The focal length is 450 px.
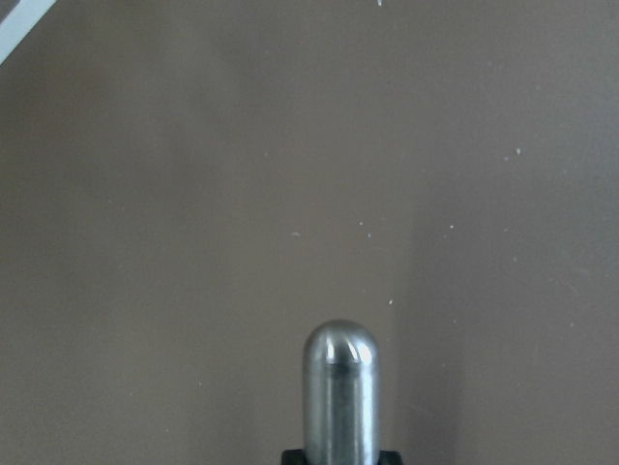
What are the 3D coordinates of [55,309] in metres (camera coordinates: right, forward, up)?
(-0.124, 0.219, -0.036)

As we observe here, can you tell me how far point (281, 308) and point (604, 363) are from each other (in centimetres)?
15.5

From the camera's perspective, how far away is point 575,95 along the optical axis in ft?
0.711

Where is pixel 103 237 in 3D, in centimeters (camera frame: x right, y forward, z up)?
(-10.1, 22.0, -0.1)

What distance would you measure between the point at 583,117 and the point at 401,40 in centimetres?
9.5

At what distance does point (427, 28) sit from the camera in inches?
8.66

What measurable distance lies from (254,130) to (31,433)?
18.3cm

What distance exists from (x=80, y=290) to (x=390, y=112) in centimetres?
17.3

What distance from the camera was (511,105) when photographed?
21.7cm

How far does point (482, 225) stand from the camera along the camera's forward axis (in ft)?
0.707

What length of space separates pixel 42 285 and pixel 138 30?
134mm

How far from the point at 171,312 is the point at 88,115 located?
10.5 centimetres

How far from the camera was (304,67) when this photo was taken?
220 mm

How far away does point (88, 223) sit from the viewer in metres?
0.220

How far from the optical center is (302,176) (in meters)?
0.218

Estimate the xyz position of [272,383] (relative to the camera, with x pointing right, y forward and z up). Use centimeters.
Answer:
(-1.8, 21.4, -7.0)

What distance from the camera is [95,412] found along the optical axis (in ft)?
0.710

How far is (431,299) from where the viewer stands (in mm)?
215
